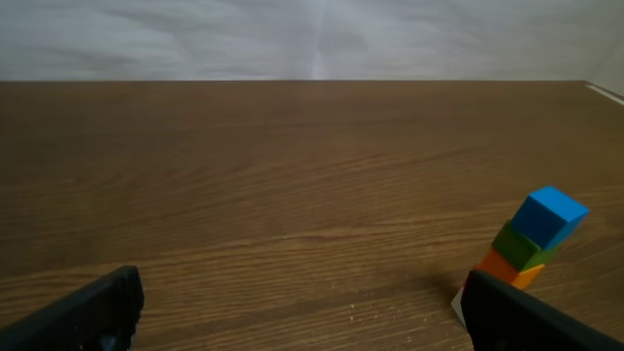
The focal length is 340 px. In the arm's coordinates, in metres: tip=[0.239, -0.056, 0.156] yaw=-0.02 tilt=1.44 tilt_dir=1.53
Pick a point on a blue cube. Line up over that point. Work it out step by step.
Blue cube: at (549, 216)
Going straight down, the gripper lands: below the image
Gap right in the image ~ 0.159 m
Gap up in the image ~ 0.106 m
Image right, in the arm's axes = (cos(yaw), sin(yaw)) = (cos(-0.02), sin(-0.02)) = (1.000, -0.020)
Image up, in the arm's axes = (-sin(yaw), cos(yaw)) = (0.020, 1.000)
Move = gap right * image right + gap up * image up = 0.159 * (1.000, -0.020) + 0.106 * (0.020, 1.000) = (0.161, 0.103) m
Target = tip + move = (0.239, -0.056) + (0.161, 0.103) = (0.400, 0.047) m
Length of the move = sqrt(0.161**2 + 0.103**2) = 0.191 m
Lined up before the move (within 0.02 m)? 0.191 >= 0.02, so no
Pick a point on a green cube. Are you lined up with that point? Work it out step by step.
Green cube: at (517, 248)
Going straight down, the gripper lands: below the image
Gap right in the image ~ 0.159 m
Gap up in the image ~ 0.111 m
Image right, in the arm's axes = (cos(yaw), sin(yaw)) = (cos(-0.02), sin(-0.02)) = (1.000, -0.020)
Image up, in the arm's axes = (-sin(yaw), cos(yaw)) = (0.020, 1.000)
Move = gap right * image right + gap up * image up = 0.159 * (1.000, -0.020) + 0.111 * (0.020, 1.000) = (0.161, 0.108) m
Target = tip + move = (0.239, -0.056) + (0.161, 0.108) = (0.400, 0.052) m
Length of the move = sqrt(0.161**2 + 0.108**2) = 0.194 m
Lined up (within 0.02 m)? 0.194 >= 0.02, so no
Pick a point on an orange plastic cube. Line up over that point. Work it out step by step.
Orange plastic cube: at (494, 264)
Going straight down, the gripper lands: below the image
Gap right in the image ~ 0.158 m
Gap up in the image ~ 0.117 m
Image right, in the arm's axes = (cos(yaw), sin(yaw)) = (cos(-0.02), sin(-0.02)) = (1.000, -0.020)
Image up, in the arm's axes = (-sin(yaw), cos(yaw)) = (0.020, 1.000)
Move = gap right * image right + gap up * image up = 0.158 * (1.000, -0.020) + 0.117 * (0.020, 1.000) = (0.160, 0.114) m
Target = tip + move = (0.239, -0.056) + (0.160, 0.114) = (0.399, 0.058) m
Length of the move = sqrt(0.160**2 + 0.114**2) = 0.196 m
Lined up before the move (within 0.02 m)? 0.196 >= 0.02, so no
